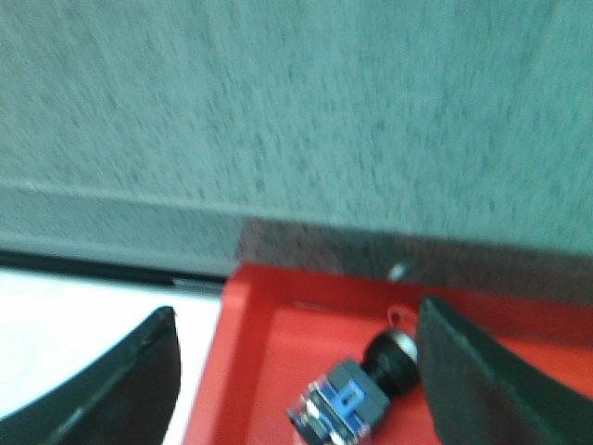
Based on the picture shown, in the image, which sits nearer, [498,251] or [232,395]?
[498,251]

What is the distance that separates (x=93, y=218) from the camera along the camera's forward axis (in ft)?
0.720

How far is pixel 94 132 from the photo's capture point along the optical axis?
232 millimetres

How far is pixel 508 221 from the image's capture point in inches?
7.56

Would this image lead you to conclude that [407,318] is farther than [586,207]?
Yes

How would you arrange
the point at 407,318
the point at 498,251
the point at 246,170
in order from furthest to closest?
the point at 407,318 → the point at 246,170 → the point at 498,251

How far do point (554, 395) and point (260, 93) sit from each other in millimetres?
210

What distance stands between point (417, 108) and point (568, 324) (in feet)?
0.445

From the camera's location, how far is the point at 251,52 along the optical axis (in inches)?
10.89

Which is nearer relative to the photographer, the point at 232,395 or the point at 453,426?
the point at 453,426

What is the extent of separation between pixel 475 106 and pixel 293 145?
3.91 inches

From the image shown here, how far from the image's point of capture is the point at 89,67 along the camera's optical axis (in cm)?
27.0

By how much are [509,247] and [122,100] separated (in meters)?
0.205

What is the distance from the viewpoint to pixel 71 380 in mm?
82

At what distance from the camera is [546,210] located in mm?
195

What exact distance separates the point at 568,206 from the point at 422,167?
62 millimetres

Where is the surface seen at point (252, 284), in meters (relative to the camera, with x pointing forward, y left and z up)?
(0.250, 0.022, -0.040)

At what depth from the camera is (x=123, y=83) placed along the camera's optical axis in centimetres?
25.8

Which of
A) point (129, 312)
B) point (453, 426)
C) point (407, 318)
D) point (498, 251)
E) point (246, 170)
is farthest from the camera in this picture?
point (129, 312)

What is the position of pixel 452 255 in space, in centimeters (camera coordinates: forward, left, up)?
(19.6, -6.8, -1.9)

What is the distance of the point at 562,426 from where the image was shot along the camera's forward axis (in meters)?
0.063

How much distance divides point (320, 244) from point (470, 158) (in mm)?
82

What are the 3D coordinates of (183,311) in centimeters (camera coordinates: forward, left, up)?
(27.6, 6.6, -6.0)
